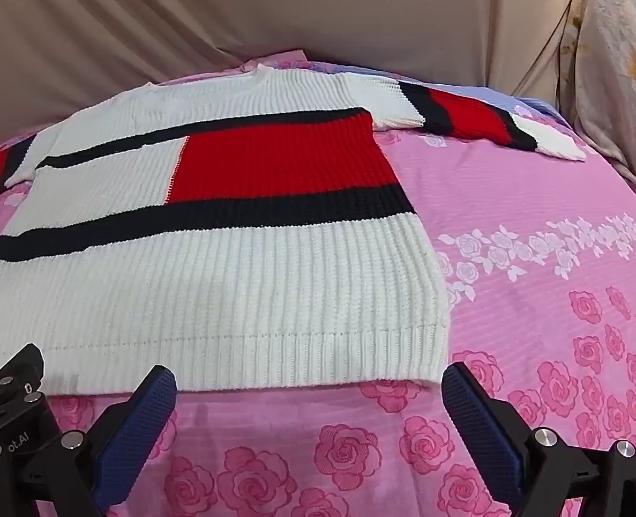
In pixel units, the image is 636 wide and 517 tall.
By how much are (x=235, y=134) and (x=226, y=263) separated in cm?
21.1

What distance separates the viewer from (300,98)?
44.9 cm

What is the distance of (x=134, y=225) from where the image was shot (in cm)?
25.0

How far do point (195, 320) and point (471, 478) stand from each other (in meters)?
0.18

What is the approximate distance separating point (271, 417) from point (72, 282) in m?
0.18

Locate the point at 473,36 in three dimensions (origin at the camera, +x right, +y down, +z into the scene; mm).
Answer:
(311, -444, 497)

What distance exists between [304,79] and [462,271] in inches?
17.11

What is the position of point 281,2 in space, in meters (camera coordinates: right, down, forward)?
(-0.062, -0.467, 0.466)

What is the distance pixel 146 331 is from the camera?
0.18 metres

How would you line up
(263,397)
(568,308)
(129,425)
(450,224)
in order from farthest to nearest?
1. (450,224)
2. (568,308)
3. (263,397)
4. (129,425)

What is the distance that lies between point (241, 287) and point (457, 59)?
63.8 cm

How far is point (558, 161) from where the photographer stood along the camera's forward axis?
39.0 centimetres

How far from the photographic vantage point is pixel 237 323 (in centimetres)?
19.0

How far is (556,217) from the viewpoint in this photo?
27.1 centimetres

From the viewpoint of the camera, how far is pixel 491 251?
0.23 m

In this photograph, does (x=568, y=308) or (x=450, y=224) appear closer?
(x=568, y=308)

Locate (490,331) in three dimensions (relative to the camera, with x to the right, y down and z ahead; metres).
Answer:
(0.113, 0.046, 0.192)

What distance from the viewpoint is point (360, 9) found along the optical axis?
0.48 meters

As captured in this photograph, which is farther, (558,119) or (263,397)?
(558,119)

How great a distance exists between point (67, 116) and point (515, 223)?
83.6 cm

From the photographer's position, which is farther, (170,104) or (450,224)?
(170,104)

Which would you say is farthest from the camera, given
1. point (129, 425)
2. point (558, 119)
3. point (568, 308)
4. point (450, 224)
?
point (558, 119)

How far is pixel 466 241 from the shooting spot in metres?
0.24
